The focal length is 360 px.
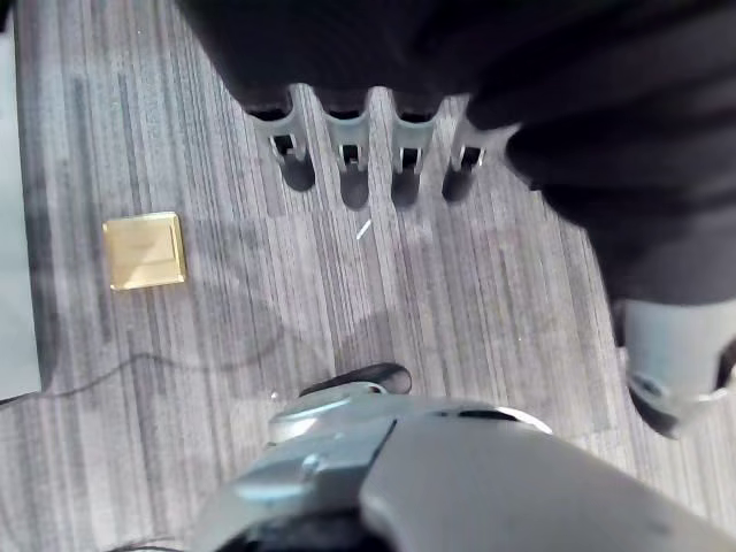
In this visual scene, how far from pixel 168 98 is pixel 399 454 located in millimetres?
743

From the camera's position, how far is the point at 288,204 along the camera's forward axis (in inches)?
24.35

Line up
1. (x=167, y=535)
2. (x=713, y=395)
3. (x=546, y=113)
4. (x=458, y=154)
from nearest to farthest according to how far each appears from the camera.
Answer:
(x=546, y=113), (x=713, y=395), (x=458, y=154), (x=167, y=535)

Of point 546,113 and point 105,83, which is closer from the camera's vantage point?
point 546,113

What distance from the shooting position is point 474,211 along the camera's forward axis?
25.60 inches

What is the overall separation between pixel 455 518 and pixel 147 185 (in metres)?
0.700

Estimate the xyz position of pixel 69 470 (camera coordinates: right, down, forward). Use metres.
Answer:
(-0.462, 0.262, 0.547)

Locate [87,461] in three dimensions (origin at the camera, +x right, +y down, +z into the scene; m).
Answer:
(-0.436, 0.249, 0.551)

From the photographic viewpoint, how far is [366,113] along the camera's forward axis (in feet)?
0.442

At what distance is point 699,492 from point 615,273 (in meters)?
0.872

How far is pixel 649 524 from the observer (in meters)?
0.068

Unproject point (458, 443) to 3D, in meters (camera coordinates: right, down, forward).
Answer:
(0.016, 0.028, 0.068)

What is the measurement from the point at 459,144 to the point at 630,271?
0.420 ft

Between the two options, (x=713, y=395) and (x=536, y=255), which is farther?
(x=536, y=255)

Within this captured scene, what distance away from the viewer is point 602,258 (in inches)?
2.68

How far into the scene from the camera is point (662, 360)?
73mm

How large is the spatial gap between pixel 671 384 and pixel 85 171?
0.767 metres

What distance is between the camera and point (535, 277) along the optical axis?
0.650 m

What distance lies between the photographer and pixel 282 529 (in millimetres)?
64

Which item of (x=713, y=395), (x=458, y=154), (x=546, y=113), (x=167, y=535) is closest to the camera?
(x=546, y=113)

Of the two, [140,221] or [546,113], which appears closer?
[546,113]

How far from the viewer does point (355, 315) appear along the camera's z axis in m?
0.610

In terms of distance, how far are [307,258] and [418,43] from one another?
22.80 inches
